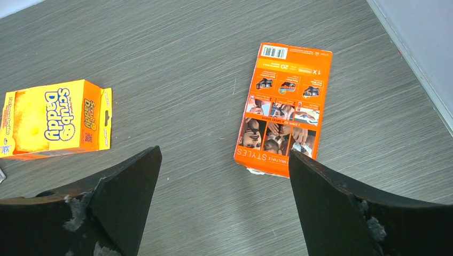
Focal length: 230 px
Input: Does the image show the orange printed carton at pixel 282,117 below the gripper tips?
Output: no
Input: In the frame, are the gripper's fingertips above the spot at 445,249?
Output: yes
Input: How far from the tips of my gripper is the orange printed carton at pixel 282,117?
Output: 17.5 centimetres
